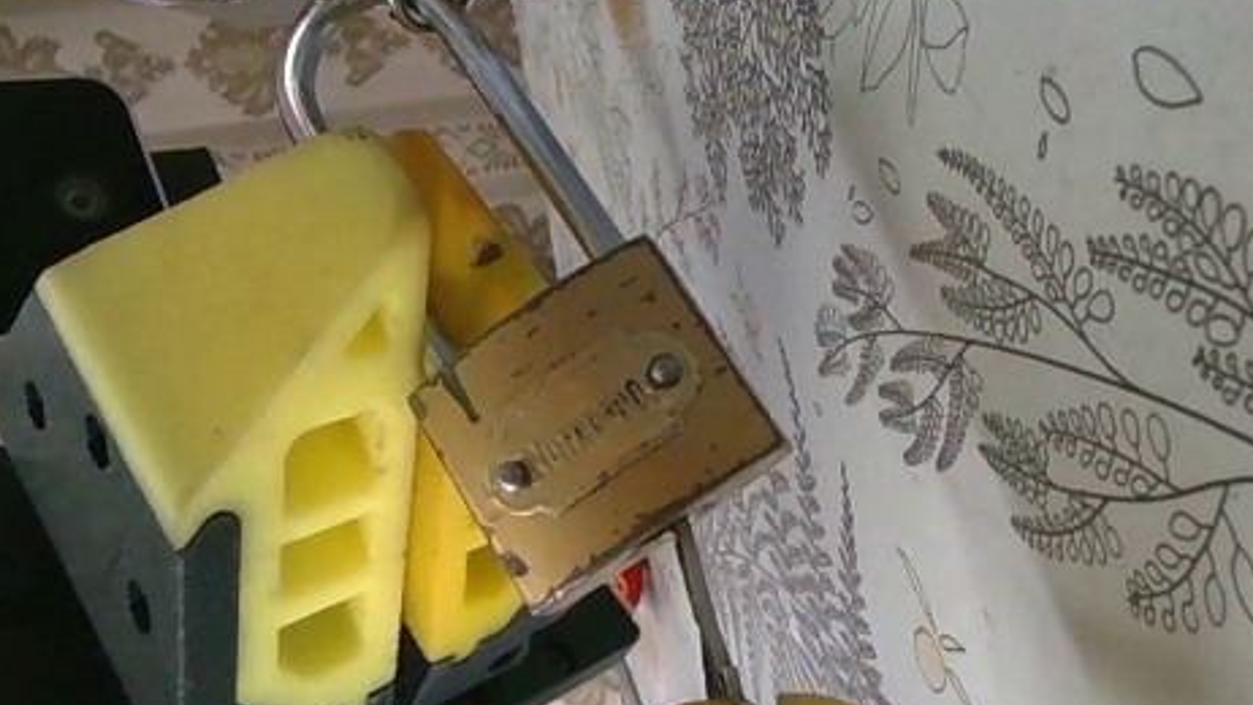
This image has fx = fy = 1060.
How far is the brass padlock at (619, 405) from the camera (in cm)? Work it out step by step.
Real size ≈ 2.8 cm
Endpoints: (471, 505), (716, 340)
Size in the image = sqrt((716 - 471)^2 + (505 - 340)^2) = 295 px
Distance from the camera = focal length * real size / size in the image = 1060 * 2.8 / 295 = 10.1 cm
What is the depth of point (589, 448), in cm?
9.8
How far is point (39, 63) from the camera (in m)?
0.607
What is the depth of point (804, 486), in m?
0.171
